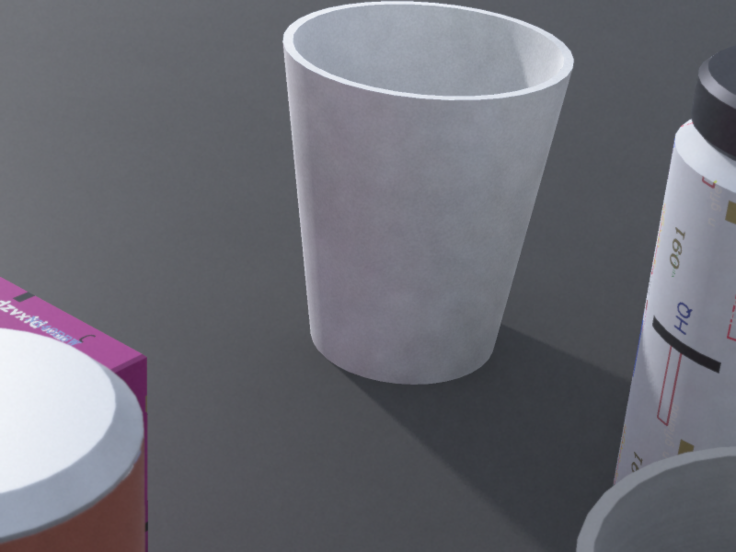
The 3D distance between the cup at pixel (417,177) and pixel (299,276) comes to 11.7 cm.
The cup at pixel (417,177) is at a depth of 42.9 cm.
Checking pixel (726,349) against pixel (620,314), the farther from the camera turns out to be pixel (620,314).
The depth at pixel (660,385) is 37.4 cm.
Looking through the camera, pixel (703,181) is about 34.6 cm away.
In the real scene, pixel (364,109) and pixel (660,385) are separated by 11.7 cm, point to point.
